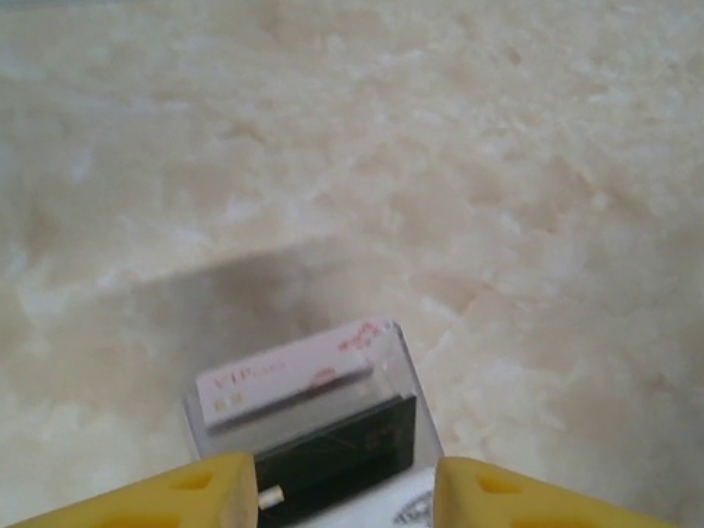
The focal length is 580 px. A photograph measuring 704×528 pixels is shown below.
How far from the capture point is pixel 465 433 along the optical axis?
0.325 m

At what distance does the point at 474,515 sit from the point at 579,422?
30.9 cm

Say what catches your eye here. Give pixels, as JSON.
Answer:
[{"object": "clear tray", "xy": [420, 407]}]

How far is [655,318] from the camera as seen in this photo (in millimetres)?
390

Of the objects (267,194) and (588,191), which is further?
(588,191)

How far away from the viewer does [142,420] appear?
283 mm

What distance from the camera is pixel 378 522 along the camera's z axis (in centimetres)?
26.0

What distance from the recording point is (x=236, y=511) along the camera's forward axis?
7.8 cm

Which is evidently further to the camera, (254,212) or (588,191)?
(588,191)

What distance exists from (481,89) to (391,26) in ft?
0.267

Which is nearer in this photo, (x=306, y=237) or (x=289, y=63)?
(x=306, y=237)

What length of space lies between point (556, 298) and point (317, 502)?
0.211 meters

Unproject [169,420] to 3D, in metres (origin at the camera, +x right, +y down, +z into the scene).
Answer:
(-0.092, 0.079, 0.287)

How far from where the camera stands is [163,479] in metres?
0.079

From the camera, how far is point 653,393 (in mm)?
368

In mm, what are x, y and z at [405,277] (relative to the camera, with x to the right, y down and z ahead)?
(33, 9, 352)

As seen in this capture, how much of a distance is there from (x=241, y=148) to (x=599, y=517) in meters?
0.319

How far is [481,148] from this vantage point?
40.5 cm
